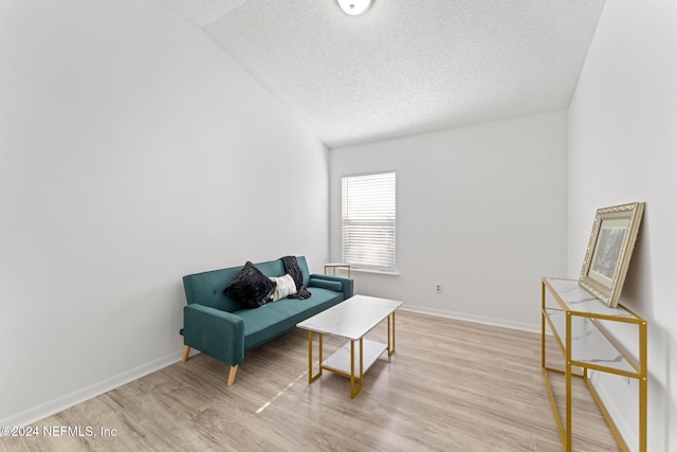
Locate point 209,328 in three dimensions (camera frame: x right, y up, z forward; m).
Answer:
(-1.05, -0.84, 2.11)

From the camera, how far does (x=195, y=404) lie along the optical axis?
5.95 feet

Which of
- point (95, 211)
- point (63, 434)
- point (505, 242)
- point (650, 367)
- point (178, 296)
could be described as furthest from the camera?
point (505, 242)

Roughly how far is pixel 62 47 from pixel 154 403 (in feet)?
8.48

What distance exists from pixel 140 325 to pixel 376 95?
3.30 meters

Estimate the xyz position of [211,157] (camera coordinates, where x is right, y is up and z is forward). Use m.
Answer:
(-1.35, 0.73, 2.73)

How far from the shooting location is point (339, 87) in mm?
3035

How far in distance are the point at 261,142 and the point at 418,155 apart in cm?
216

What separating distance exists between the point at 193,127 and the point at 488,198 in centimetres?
344

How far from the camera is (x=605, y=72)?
175 cm

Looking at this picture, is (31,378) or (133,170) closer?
(31,378)

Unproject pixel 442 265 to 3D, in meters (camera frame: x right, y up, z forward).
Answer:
(1.43, -0.54, 3.53)

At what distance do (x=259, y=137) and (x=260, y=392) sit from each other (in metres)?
2.73

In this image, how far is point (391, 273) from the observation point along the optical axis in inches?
153

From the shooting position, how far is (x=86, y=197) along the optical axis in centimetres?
191

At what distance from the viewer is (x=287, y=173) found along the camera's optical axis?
3.65 m

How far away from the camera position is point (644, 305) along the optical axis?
4.20 feet

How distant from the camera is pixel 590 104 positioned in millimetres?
2059

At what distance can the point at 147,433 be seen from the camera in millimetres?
1571

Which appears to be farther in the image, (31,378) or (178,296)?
(178,296)

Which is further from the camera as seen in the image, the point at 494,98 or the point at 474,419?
the point at 494,98

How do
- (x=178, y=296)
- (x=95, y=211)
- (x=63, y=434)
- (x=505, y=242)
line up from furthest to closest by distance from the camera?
(x=505, y=242) > (x=178, y=296) > (x=95, y=211) > (x=63, y=434)

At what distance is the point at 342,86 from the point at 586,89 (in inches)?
89.0
